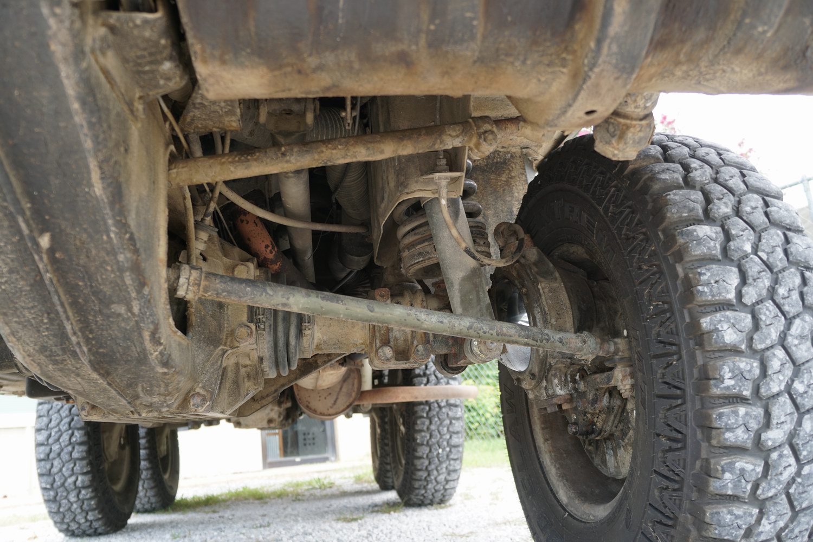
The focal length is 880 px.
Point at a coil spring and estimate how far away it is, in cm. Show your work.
Location: (425, 244)
Endpoints: (401, 262), (482, 208)
Span in the image = sqrt((482 - 401)^2 + (262 - 208)^2) = 97 px
True span: about 17.0 cm
Distance from the camera = focal length * true span / span in the image = 880 * 17.0 / 97 = 154.2 cm
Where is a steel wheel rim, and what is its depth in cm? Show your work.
Location: (554, 429)
Endpoints: (505, 278), (593, 522)
Span in the image = sqrt((593 - 505)^2 + (522 - 278)^2) = 259 px
True span: about 47.7 cm
Distance from the camera = focal length * true span / span in the image = 880 * 47.7 / 259 = 162.1 cm
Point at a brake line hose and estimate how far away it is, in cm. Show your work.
Location: (463, 242)
Endpoints: (437, 198), (509, 265)
Span in the image = sqrt((509 - 437)^2 + (265 - 198)^2) = 98 px
True span: about 15.2 cm
Distance from the camera = focal length * true span / span in the image = 880 * 15.2 / 98 = 136.5 cm
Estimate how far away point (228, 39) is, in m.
0.927
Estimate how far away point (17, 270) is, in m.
1.035
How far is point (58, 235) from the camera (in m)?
1.000
